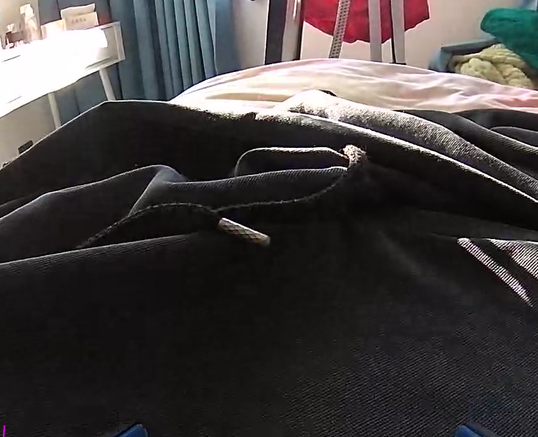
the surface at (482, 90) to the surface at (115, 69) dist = 157.8 cm.
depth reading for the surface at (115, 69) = 181.5 cm.
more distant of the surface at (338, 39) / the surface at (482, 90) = The surface at (338, 39).
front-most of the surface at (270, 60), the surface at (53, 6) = The surface at (270, 60).
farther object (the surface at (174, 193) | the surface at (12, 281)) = The surface at (174, 193).
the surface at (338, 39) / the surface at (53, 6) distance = 131.0 cm.
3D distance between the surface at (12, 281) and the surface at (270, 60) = 98.4 cm.
